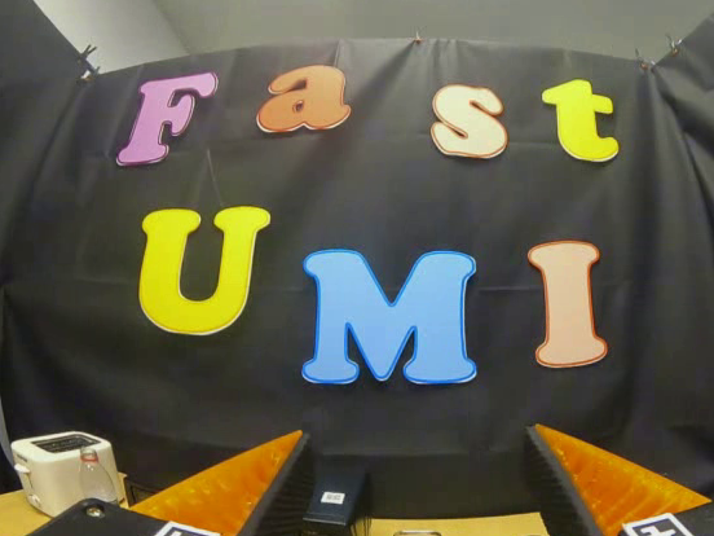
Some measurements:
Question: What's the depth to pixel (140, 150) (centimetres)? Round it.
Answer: 95 cm

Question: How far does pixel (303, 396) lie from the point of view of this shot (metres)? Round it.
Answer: 0.77 m

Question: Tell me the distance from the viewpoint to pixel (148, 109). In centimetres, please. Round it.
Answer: 100 cm

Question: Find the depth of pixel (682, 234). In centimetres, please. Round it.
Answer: 72 cm

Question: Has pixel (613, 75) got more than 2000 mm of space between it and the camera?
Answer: no

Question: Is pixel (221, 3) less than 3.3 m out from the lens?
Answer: yes

